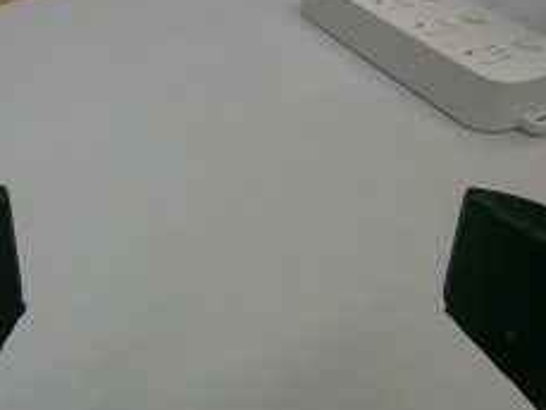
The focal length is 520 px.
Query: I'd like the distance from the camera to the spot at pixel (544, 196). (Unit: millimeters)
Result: 274 mm.
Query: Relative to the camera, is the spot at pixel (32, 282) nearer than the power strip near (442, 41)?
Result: Yes.
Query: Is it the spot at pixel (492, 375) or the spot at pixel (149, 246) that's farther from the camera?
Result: The spot at pixel (149, 246).
